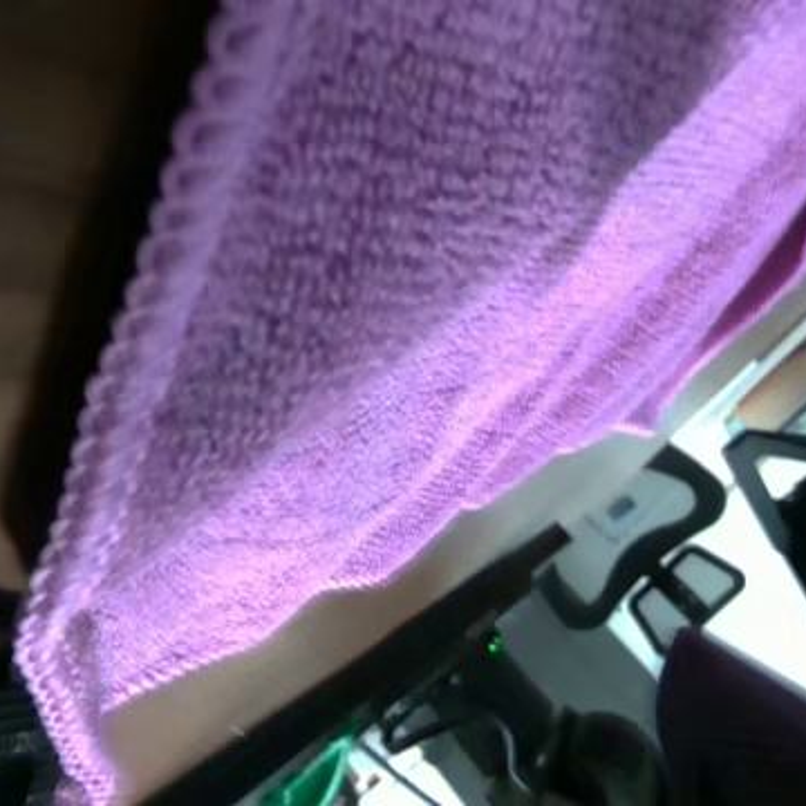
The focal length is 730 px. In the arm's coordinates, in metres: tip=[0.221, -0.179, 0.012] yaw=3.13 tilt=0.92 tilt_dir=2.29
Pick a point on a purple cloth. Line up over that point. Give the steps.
Purple cloth: pixel (502, 193)
Where the gripper would land: (239, 525)
Offset right in the picture ≈ 0.043 m
Offset up in the picture ≈ 0.037 m
Picture right, in the arm's axes = (cos(yaw), sin(yaw)) = (cos(3.13), sin(3.13)) = (-1.000, 0.012)
Picture up, in the arm's axes = (-sin(yaw), cos(yaw)) = (-0.012, -1.000)
Move = offset right * picture right + offset up * picture up = 0.043 * (-1.000, 0.012) + 0.037 * (-0.012, -1.000) = (-0.043, -0.036) m
Goal = tip + move = (0.221, -0.179) + (-0.043, -0.036) = (0.178, -0.215) m
Length of the move = sqrt((-0.043)^2 + (-0.036)^2) = 0.056 m
Lined up to begin with (within 0.02 m)? 0.056 >= 0.02, so no
